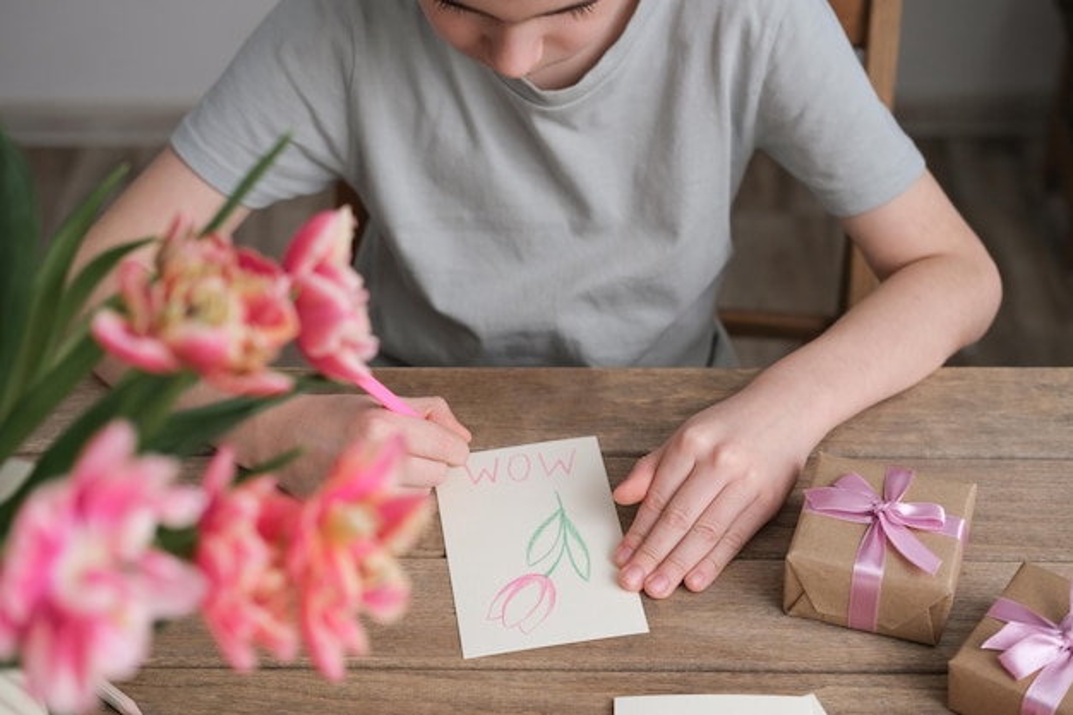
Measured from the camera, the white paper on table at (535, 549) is four feet away.
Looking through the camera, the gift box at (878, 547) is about four feet away.
